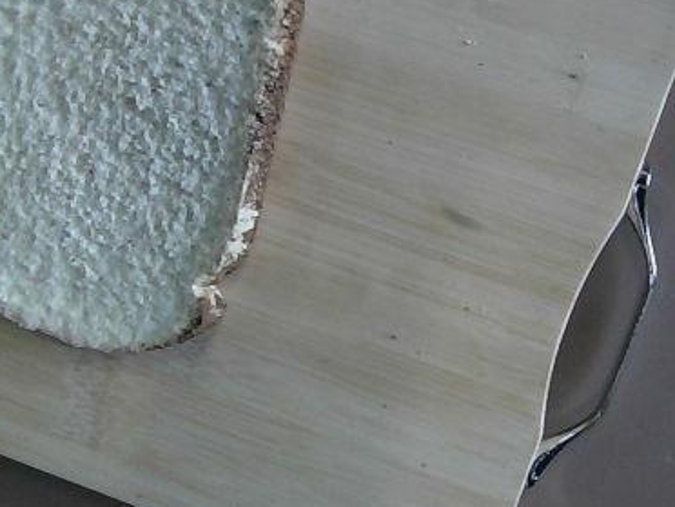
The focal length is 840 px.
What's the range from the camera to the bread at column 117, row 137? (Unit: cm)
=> approx. 30.7 cm
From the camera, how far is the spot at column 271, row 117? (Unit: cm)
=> approx. 29.5 cm
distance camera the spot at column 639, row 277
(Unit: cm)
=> approx. 28.7 cm
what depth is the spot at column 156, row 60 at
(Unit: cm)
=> approx. 30.0 cm
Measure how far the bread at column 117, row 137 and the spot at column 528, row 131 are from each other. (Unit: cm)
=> approx. 14.6 cm
